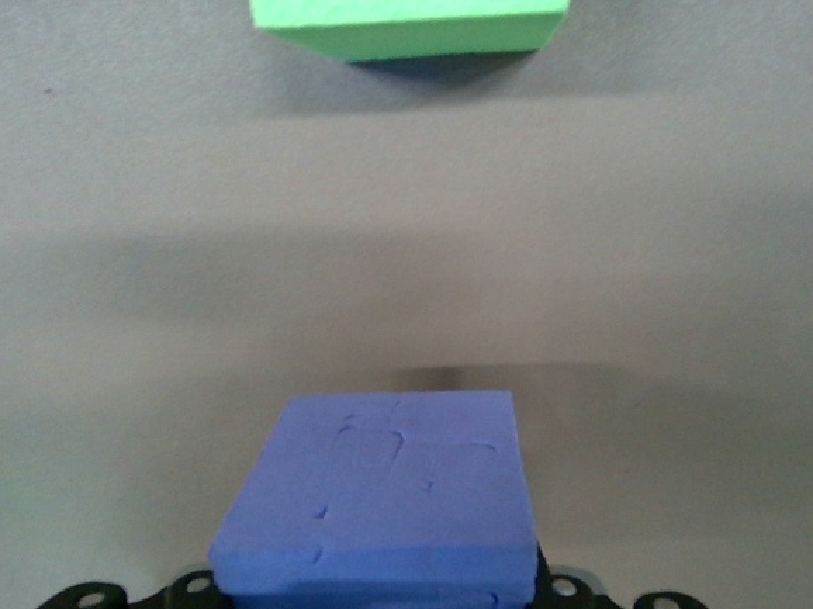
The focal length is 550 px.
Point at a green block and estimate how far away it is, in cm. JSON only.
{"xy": [346, 28], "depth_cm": 11.1}
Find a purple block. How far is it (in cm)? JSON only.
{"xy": [374, 547], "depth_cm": 9.8}
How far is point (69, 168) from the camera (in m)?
0.173
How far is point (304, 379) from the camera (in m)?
0.196
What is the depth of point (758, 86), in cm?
15.1
